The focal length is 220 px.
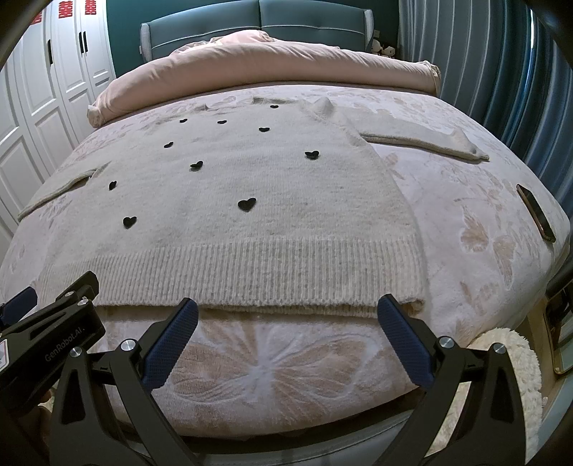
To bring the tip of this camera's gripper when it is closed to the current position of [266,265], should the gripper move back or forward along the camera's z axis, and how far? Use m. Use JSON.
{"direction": "forward", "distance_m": 0.063}

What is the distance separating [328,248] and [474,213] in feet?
0.826

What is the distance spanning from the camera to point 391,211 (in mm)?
227

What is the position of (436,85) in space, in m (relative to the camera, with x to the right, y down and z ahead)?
(0.867, -0.859, 0.834)

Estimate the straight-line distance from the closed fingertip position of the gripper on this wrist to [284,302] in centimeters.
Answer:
4.4

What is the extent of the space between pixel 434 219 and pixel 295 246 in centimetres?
18.5

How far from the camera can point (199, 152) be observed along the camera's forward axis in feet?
1.077

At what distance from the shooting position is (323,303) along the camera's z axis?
167 millimetres

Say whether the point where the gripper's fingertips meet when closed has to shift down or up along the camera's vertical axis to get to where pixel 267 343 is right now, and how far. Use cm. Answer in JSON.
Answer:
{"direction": "down", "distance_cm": 4.7}

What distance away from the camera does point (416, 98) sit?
0.714 m

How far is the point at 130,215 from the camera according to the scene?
0.236 meters

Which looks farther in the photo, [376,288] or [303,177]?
[303,177]

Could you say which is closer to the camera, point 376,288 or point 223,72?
point 376,288

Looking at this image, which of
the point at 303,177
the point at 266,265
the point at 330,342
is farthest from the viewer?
the point at 303,177

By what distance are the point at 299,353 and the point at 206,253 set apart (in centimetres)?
12.3

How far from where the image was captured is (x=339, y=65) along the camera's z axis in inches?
27.22

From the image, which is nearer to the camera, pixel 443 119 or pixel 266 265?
pixel 266 265

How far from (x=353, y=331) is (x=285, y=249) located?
94 millimetres

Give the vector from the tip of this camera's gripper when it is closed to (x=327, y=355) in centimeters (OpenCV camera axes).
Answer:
(3.0, 5.5, 1.6)

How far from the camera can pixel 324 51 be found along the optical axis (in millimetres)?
660

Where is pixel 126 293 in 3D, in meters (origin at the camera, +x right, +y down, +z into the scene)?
(-0.159, 0.059, 0.171)

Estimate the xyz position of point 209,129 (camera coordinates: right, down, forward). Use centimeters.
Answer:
(-15.5, -20.9, 39.1)

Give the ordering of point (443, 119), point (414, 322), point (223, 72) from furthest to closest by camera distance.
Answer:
point (223, 72), point (443, 119), point (414, 322)

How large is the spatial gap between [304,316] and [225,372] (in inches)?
3.03

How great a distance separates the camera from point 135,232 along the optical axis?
0.218 m

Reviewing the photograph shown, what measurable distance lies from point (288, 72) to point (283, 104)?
0.376 metres

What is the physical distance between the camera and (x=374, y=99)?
59.8 cm
